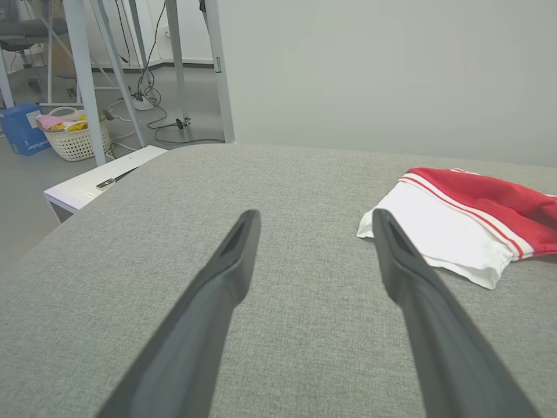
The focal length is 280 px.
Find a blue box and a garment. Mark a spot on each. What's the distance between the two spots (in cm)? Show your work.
Blue box: at (17, 118), depth ≈ 112.7 cm
Garment: at (481, 222), depth ≈ 27.5 cm
Gap in the image plane ≈ 141.9 cm
Depth gap = 112.7 − 27.5 = 85.2 cm
Distance = √(gap in the image plane² + depth gap²) = √(141.9² + 85.2²) = 165.5 cm
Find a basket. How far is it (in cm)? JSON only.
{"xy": [71, 143], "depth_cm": 111.3}
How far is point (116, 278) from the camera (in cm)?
24.1
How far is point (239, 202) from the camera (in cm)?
32.4
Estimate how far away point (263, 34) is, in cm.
60.0
